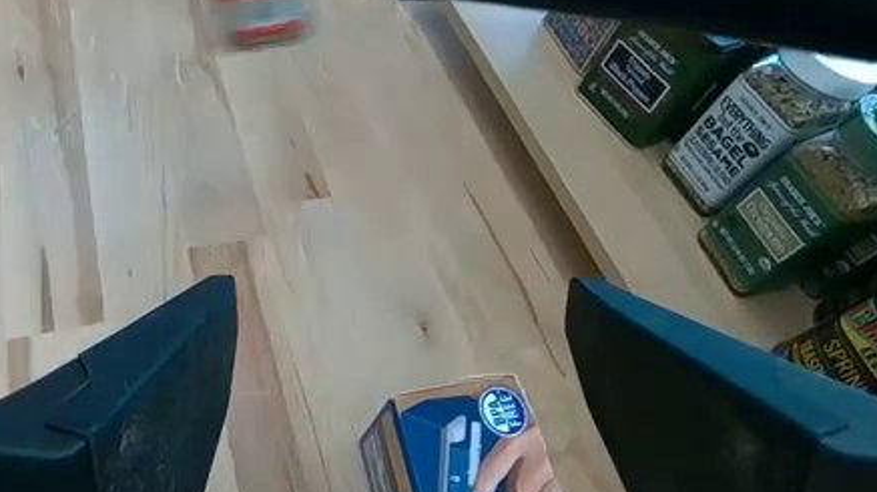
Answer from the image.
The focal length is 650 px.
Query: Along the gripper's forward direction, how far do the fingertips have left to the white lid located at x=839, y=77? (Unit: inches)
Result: 7.8 in along the approach axis.
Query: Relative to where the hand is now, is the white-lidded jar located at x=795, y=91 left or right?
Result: Right for the white-lidded jar located at x=795, y=91.
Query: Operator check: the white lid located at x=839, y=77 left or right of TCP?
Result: Right, judging by the image.
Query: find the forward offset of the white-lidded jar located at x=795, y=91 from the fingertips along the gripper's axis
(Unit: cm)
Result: Around 21.3 cm forward.
